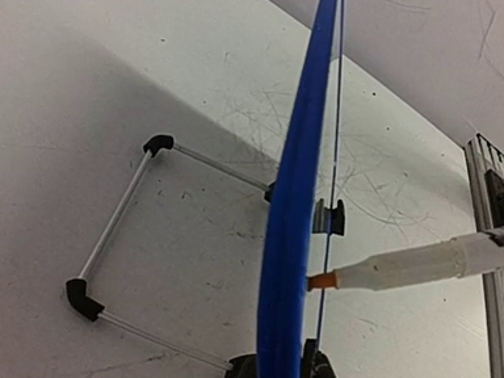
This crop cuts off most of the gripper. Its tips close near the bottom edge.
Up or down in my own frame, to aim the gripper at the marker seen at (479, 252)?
up
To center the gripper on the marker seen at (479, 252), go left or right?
right
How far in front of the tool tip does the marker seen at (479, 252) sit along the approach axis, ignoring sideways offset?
~1.4 centimetres
